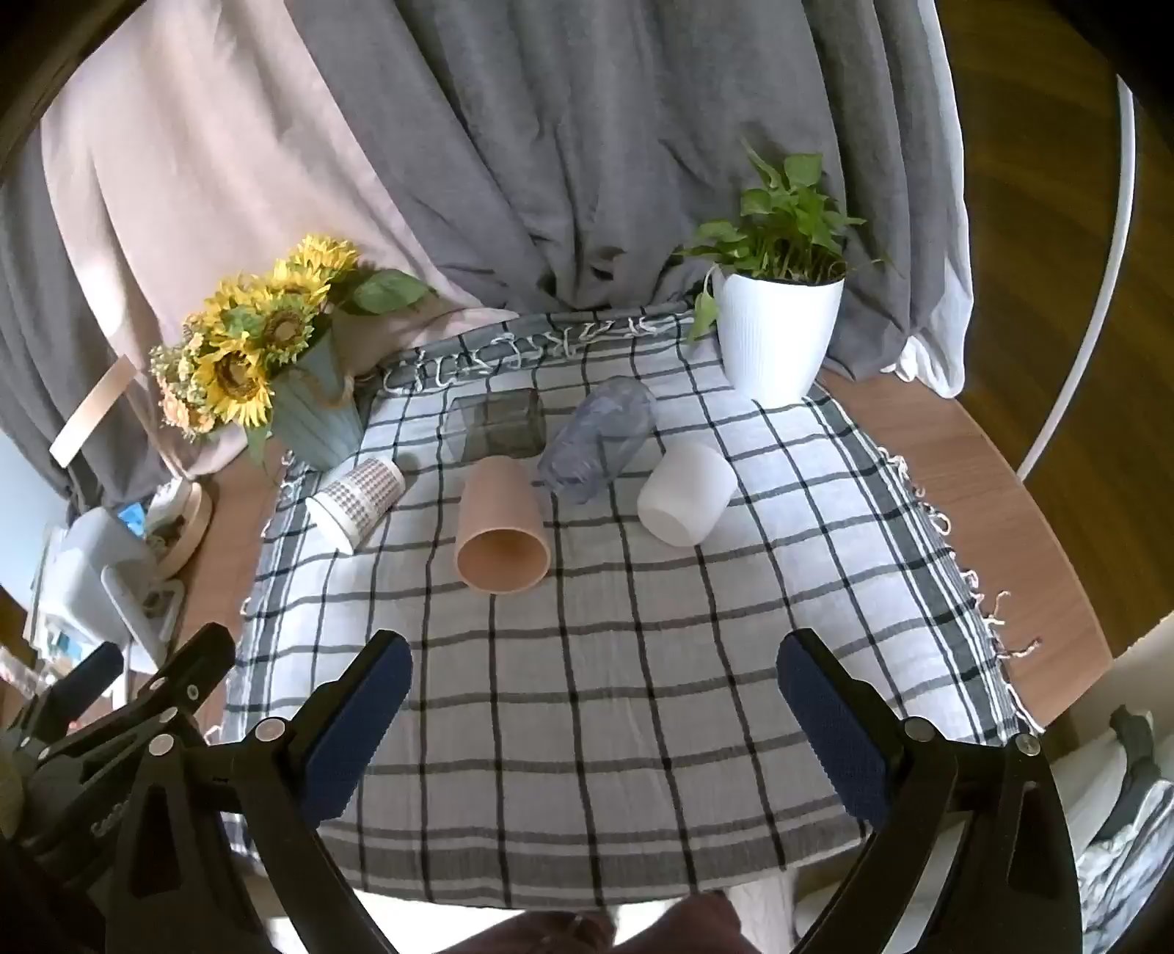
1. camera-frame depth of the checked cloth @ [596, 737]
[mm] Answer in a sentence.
In this image, the depth of the checked cloth @ [596, 737] is roughly 285 mm.
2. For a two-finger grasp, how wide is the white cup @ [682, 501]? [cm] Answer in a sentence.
The width across the white cup @ [682, 501] works out to 6.3 cm.
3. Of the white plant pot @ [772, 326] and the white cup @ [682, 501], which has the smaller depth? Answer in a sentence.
Of the white plant pot @ [772, 326] and the white cup @ [682, 501], the lower depth value goes to the white cup.
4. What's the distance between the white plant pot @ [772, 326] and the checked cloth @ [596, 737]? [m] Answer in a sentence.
The distance of the white plant pot @ [772, 326] from the checked cloth @ [596, 737] is about 0.389 m.
